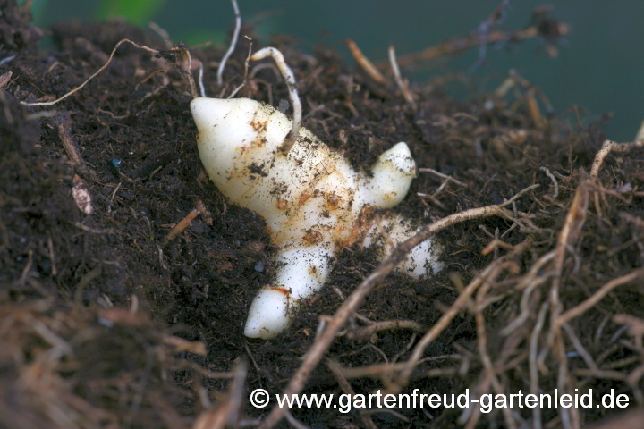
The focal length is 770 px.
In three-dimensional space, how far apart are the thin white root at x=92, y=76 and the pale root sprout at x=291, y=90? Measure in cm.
3.3 centimetres.

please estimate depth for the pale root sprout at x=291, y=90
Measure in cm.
12.5 centimetres.

